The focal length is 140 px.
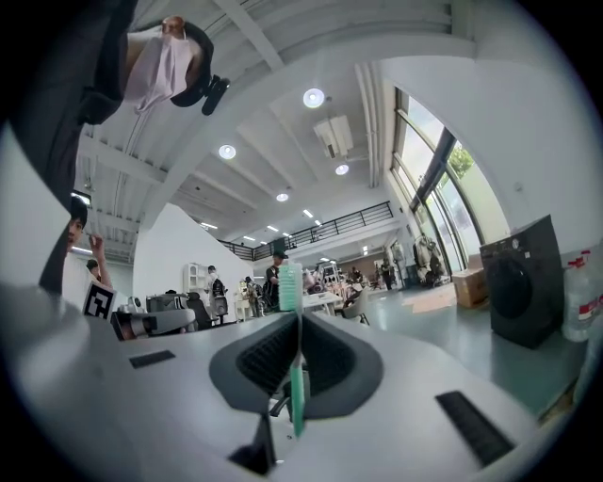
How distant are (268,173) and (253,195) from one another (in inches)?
58.92

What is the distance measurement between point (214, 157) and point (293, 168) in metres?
3.169

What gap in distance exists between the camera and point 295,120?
3.644 m

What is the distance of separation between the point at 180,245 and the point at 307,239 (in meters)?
5.027

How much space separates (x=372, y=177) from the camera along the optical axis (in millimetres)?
5363

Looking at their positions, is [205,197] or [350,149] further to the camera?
[205,197]

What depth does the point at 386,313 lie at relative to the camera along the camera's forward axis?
100.25 inches

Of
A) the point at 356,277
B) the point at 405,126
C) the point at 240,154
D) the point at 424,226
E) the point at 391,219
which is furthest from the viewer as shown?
the point at 356,277

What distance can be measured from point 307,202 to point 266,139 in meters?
3.426

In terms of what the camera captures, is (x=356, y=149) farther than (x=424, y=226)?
Yes

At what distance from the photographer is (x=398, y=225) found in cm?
511.8

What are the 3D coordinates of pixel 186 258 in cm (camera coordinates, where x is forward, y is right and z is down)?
(318.4, -315.9, 48.5)

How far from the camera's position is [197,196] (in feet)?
18.146

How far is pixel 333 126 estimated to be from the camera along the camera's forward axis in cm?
362.1

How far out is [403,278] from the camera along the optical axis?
15.129 feet

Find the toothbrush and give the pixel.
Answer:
(291, 281)

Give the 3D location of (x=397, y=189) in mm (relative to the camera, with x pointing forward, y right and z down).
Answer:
(4499, 3469, -1877)

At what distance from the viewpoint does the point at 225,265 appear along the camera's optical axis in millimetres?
4530
